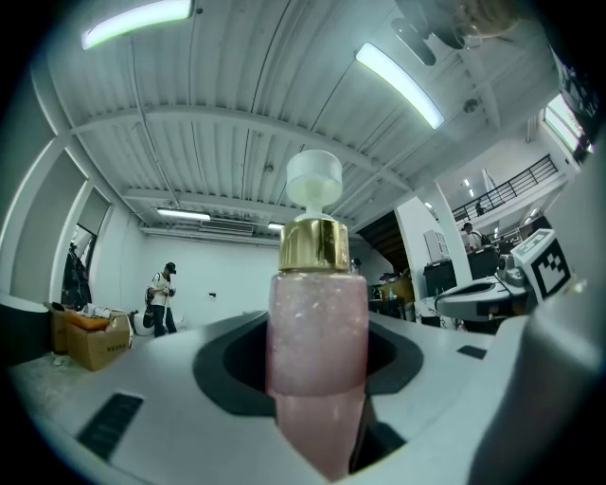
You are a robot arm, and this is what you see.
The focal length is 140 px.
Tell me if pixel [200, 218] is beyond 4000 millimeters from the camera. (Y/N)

N

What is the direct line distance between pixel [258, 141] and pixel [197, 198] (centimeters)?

161.1 centimeters

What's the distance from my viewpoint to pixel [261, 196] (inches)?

101.6 inches

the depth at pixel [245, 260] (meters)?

3.702 meters

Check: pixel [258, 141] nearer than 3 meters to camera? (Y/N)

Y

